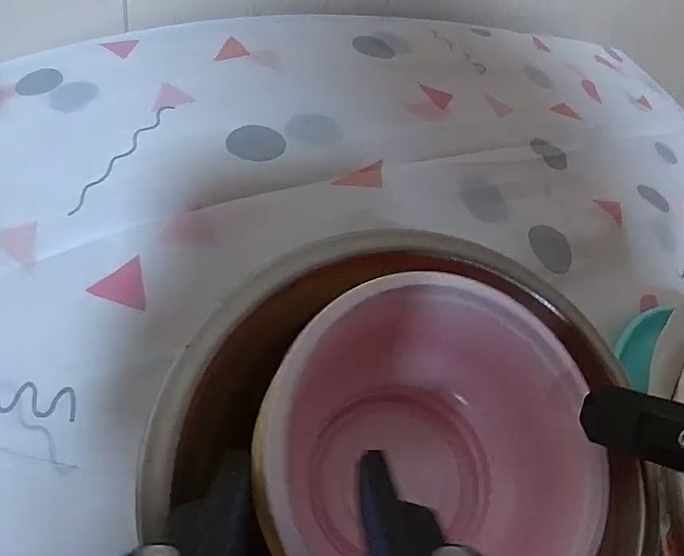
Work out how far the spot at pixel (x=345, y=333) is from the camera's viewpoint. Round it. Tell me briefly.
15 centimeters.
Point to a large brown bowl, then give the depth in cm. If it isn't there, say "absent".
(x=226, y=322), 14 centimeters
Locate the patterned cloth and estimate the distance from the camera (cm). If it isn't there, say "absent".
(x=28, y=338), 17 centimeters
